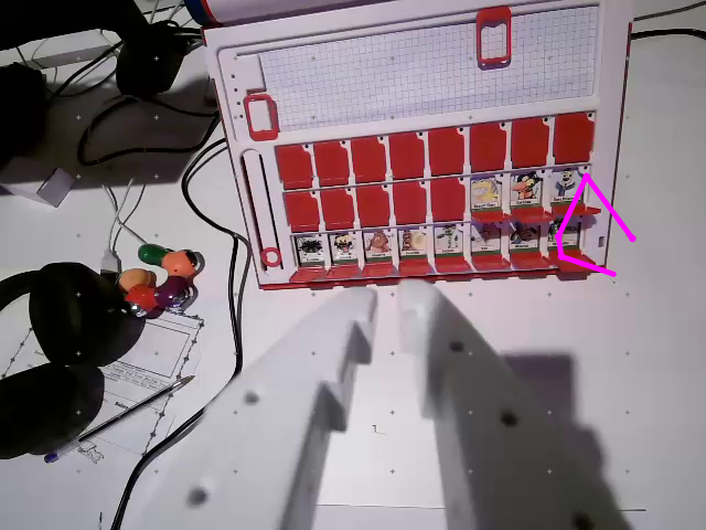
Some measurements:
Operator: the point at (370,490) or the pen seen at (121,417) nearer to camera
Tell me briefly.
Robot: The point at (370,490) is nearer the lens.
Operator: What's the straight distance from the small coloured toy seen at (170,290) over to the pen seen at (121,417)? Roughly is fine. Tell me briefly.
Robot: Close to 12cm.
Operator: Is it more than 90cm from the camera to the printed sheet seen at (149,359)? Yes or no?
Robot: No.
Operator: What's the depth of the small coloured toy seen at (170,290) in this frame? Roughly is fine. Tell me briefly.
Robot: Somewhere near 37cm.
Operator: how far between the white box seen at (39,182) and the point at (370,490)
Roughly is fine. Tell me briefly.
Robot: About 48cm, straight-line.
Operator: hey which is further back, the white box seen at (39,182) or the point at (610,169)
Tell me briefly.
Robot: The white box seen at (39,182) is further away.
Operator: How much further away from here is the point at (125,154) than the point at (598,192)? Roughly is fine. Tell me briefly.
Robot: The point at (125,154) sits 17cm further back.
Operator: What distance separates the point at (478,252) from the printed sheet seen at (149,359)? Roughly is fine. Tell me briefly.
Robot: About 32cm.
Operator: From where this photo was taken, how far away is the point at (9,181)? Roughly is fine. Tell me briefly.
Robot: The point at (9,181) sits about 45cm away.
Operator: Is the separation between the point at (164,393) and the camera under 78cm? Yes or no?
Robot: Yes.
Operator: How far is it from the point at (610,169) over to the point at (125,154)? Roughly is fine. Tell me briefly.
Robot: roughly 52cm
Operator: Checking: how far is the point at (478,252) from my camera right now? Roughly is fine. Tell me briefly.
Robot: 34cm from the camera.
